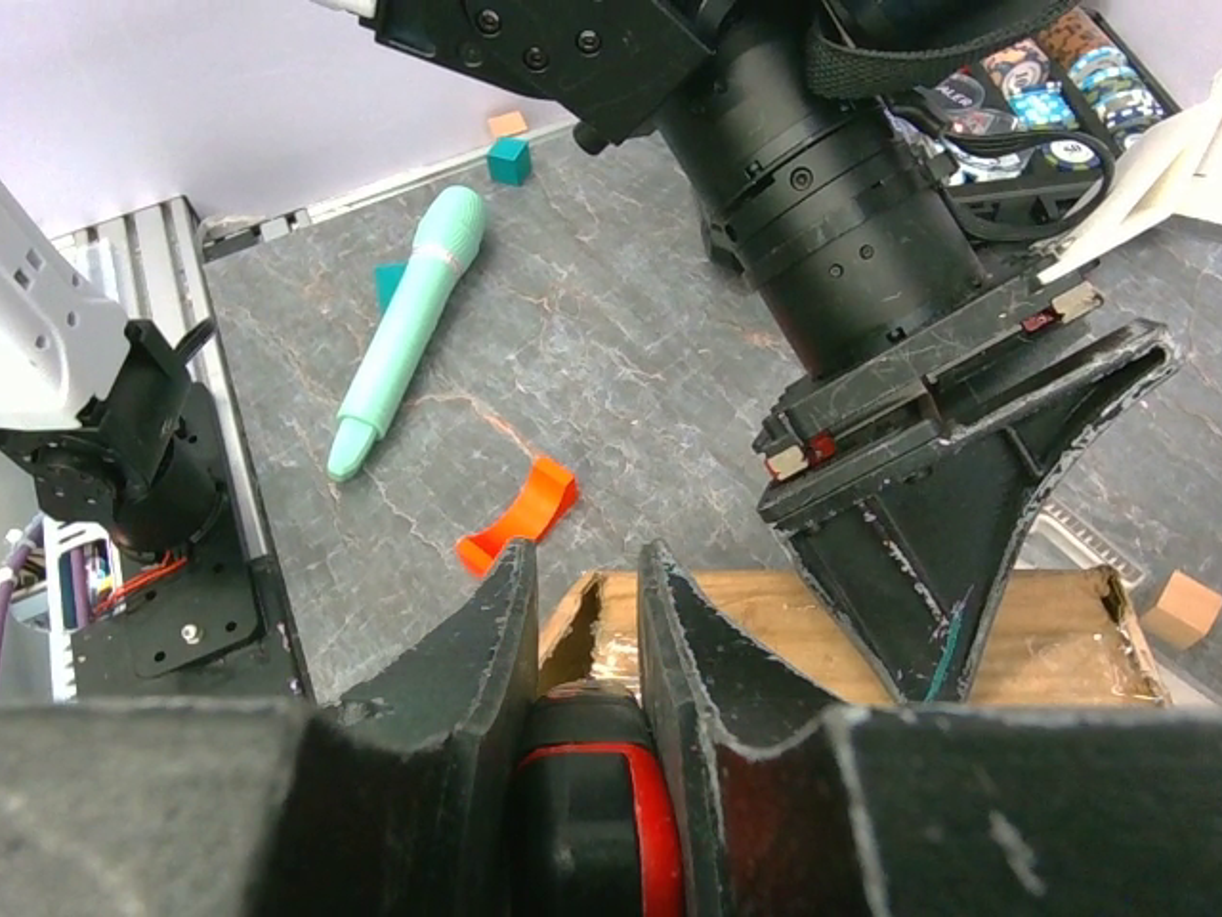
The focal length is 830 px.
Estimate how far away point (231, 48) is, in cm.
60.5
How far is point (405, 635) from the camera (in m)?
0.455
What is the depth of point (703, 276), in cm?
58.2
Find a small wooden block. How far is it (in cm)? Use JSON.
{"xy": [1180, 619], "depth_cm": 40.2}
